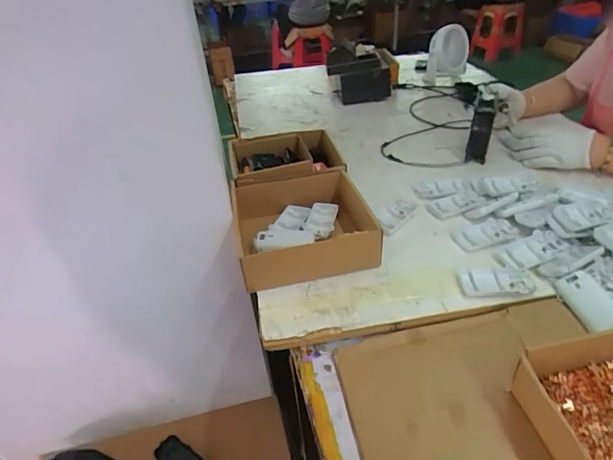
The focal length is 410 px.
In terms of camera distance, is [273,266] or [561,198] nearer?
[273,266]

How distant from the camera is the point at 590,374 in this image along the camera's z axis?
431 millimetres

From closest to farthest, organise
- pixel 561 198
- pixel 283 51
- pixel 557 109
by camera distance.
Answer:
pixel 561 198 → pixel 557 109 → pixel 283 51

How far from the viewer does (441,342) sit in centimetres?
50.7

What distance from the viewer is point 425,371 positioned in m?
0.480

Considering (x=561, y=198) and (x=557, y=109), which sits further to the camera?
(x=557, y=109)

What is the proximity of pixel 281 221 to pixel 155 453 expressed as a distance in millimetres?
525

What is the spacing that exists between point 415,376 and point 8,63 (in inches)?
22.53

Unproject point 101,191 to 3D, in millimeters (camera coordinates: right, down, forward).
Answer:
(-290, -54, 575)

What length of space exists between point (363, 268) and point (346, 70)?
646 millimetres

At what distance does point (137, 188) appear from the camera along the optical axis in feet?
1.887

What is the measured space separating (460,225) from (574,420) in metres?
0.327

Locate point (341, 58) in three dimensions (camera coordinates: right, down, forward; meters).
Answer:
(0.088, -0.435, 1.033)

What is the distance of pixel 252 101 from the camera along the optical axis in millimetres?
1152

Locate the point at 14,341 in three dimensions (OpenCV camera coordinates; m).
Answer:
(-0.462, 0.176, 0.645)

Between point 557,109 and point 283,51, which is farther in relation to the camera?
point 283,51

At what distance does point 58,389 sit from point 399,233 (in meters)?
0.654

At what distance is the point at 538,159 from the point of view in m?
0.789

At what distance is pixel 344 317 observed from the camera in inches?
20.85

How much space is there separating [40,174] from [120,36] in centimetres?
26.9

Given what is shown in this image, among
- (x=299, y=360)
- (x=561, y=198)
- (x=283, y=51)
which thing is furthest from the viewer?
(x=283, y=51)

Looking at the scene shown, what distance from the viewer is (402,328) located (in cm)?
52.6

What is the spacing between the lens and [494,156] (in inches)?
32.98
